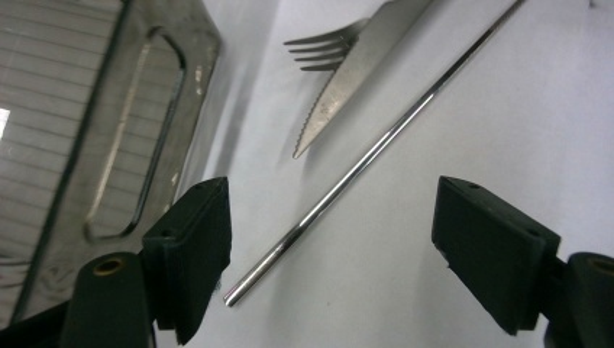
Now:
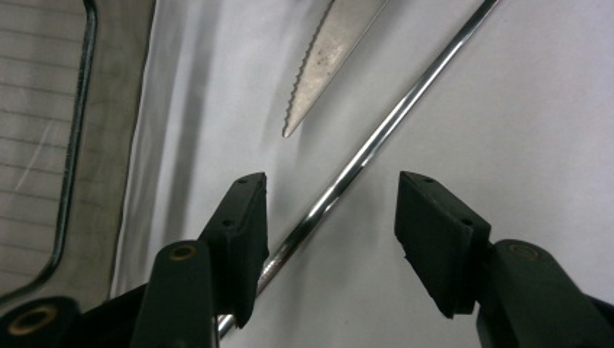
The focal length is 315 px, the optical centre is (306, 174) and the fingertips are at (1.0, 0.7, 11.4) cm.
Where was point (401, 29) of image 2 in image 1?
[382, 93]
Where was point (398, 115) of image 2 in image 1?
[377, 149]
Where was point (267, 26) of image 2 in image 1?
[289, 85]
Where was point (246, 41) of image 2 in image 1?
[274, 93]
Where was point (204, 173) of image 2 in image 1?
[234, 181]
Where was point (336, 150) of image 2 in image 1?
[330, 172]
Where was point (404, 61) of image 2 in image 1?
[383, 114]
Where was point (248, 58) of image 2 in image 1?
[274, 105]
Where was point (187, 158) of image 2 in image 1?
[223, 170]
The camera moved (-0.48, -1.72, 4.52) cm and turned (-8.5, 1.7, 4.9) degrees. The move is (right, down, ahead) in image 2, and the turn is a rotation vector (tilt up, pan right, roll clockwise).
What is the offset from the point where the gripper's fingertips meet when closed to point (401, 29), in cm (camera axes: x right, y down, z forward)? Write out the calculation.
Match in image 1: (382, 93)
Lens distortion: small
Corrected for the turn = (382, 93) rotated by (8.5, -1.7, -4.9) degrees = (366, 35)
Disparity in x = 366 − 401 = -35 px
Pixels from centre = 366 − 306 = 60 px
Depth = (focal length × move right − pixels from centre × move ahead) ÷ disparity = (315 × (-0.48) − 60 × 4.52) ÷ (-35) = (-151.2 − 271.2) ÷ (-35) = -422.4 ÷ (-35) = 12.1 cm
Right of the camera = (x − centre x) × depth ÷ focal length = (401 − 306) × 12.1 ÷ 315 = 3.6 cm
Down from the camera = (y − centre y) × depth ÷ focal length = (29 − 174) × 12.1 ÷ 315 = -5.6 cm
Offset = (right, down, depth) − fingertips = (3.6, -5.6, 12.1) − (1.0, 0.7, 11.4) = (2.6, -6.3, 0.7) cm
Between the fingers? no
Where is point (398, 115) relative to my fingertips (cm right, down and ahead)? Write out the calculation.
Match in image 1: (377, 149)
Lens distortion: small
Corrected for the turn = (377, 149) rotated by (8.5, -1.7, -4.9) degrees = (364, 96)
Disparity in x = 364 − 398 = -34 px
Pixels from centre = 364 − 306 = 58 px
Depth = (focal length × move right − pixels from centre × move ahead) ÷ disparity = (315 × (-0.48) − 58 × 4.52) ÷ (-34) = (-151.2 − 262.16) ÷ (-34) = -413.36 ÷ (-34) = 12.2 cm
Right of the camera = (x − centre x) × depth ÷ focal length = (398 − 306) × 12.2 ÷ 315 = 3.6 cm
Down from the camera = (y − centre y) × depth ÷ focal length = (115 − 174) × 12.2 ÷ 315 = -2.3 cm
Offset = (right, down, depth) − fingertips = (3.6, -2.3, 12.2) − (1.0, 0.7, 11.4) = (2.6, -3.0, 0.8) cm
Between the fingers? no
